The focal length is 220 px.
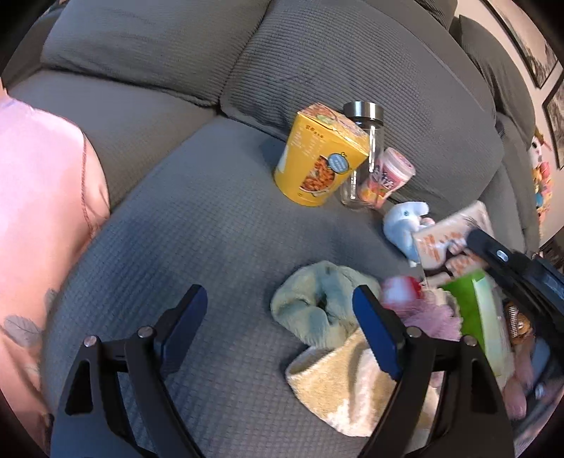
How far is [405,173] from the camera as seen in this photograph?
0.305m

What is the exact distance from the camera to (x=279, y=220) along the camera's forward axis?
0.253 meters

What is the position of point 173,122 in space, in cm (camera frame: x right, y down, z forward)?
(-16.6, -16.6, 27.1)

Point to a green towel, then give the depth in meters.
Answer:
(313, 306), 0.170 meters

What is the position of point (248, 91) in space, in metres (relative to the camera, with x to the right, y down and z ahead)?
(-0.059, -0.245, 0.319)

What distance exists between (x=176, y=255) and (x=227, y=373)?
109mm

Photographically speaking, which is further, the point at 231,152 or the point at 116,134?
the point at 231,152

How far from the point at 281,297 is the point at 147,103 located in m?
0.352

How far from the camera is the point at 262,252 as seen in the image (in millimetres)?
215

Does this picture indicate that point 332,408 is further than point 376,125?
No

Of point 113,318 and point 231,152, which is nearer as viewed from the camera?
point 113,318

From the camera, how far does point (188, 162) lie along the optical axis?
0.819 feet

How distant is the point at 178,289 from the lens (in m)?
0.159

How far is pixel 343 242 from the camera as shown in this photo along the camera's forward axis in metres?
0.278

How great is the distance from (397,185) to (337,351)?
0.926 ft

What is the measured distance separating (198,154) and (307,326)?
0.249 m

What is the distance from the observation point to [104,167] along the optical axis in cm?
17.4

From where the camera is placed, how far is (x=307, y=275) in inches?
7.60
